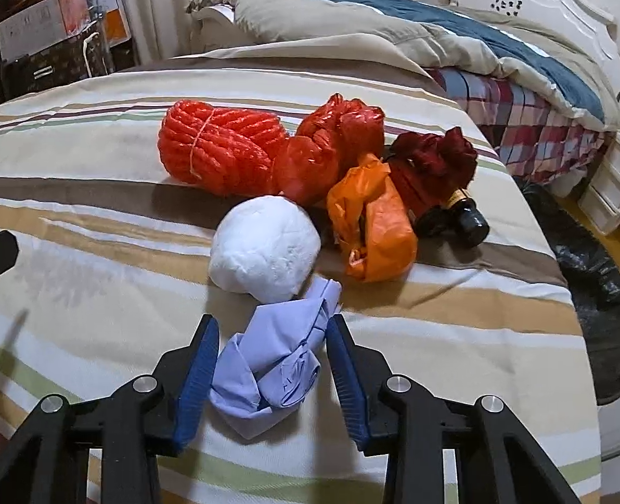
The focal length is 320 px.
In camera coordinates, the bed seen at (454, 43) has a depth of 44.5 centimeters.
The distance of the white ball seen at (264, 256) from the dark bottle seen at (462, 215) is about 11.7 centimeters.
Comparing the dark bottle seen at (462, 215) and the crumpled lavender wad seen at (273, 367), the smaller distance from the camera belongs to the crumpled lavender wad.
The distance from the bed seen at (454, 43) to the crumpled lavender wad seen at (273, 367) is 60.0 centimeters.
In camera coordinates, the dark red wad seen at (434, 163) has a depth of 15.1 centimeters.
